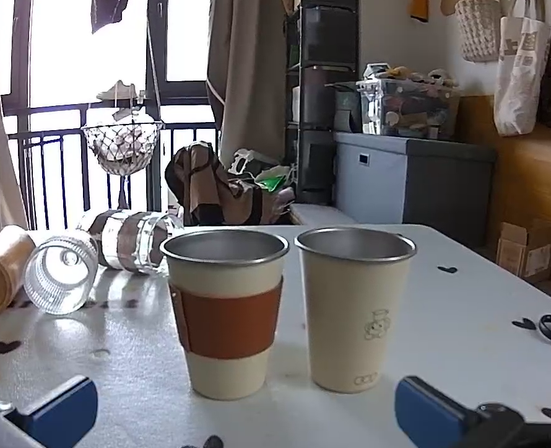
Q1. Which of the spot at pixel (228,132) and the spot at pixel (178,171) is at the greater distance from the camera?
(a) the spot at pixel (228,132)
(b) the spot at pixel (178,171)
A1. a

Q2. From where this photo was taken, how far away is the spot at pixel (381,18)?
(a) 0.96 meters
(b) 2.04 meters
A2. b

Q3. How far back from the spot at pixel (433,84) is the spot at pixel (52,223) along the optical axis?
(a) 1.82 meters
(b) 1.13 meters
A3. b

